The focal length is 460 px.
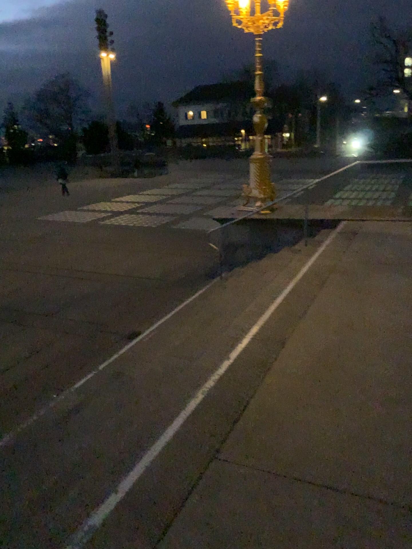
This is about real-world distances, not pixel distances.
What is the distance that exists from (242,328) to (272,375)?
36.7 inches

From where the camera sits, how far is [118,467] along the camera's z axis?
2.31 meters

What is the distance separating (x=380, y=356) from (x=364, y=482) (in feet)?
3.94

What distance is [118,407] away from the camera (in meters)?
3.27

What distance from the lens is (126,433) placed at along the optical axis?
2.73 meters

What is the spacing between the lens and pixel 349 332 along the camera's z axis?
3441 millimetres

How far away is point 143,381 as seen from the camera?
3586mm

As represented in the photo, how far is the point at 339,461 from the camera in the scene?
214 centimetres

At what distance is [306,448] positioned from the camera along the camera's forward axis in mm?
2242

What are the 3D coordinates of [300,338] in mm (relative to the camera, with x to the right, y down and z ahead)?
(711, 525, 3412)

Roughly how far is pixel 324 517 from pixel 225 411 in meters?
0.84

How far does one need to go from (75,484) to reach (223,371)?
44.3 inches

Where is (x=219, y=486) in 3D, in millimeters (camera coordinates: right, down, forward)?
(61, 972, 2035)

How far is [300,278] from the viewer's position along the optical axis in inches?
187

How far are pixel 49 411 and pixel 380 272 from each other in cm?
345

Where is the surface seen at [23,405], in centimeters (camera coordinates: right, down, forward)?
(-186, 141, 470)

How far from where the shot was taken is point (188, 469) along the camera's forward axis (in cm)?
215
